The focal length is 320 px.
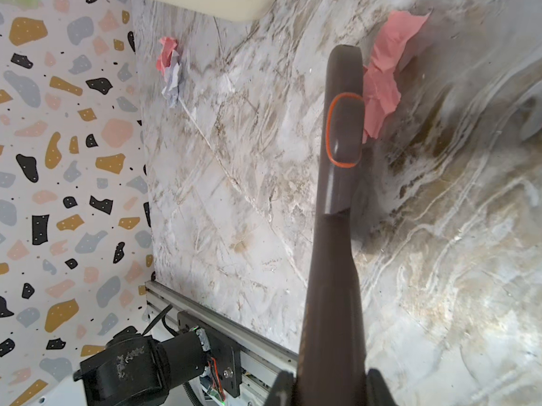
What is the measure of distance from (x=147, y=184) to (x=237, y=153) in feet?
1.46

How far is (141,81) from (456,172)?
0.66 metres

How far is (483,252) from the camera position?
0.17 meters

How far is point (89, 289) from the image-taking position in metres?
0.73

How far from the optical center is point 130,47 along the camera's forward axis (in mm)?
771

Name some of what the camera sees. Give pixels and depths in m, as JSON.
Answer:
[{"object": "brown hand brush", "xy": [340, 122], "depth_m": 0.134}]

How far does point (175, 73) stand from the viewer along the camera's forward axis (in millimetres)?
520

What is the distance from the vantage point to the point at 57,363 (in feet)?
2.32

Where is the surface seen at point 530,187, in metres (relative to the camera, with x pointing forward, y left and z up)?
(0.152, -0.142, 0.008)

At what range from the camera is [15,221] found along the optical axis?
0.67 meters

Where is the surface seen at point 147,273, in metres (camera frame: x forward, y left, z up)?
(0.788, 0.272, -0.152)

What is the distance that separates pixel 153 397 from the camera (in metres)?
0.44

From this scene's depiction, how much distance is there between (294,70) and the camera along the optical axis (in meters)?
0.31

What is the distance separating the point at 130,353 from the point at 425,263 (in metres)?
0.40

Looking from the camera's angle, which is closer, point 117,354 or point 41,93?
point 117,354

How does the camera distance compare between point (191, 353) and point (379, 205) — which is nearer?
point (379, 205)

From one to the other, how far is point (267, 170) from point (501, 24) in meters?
0.24

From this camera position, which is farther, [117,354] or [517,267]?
[117,354]
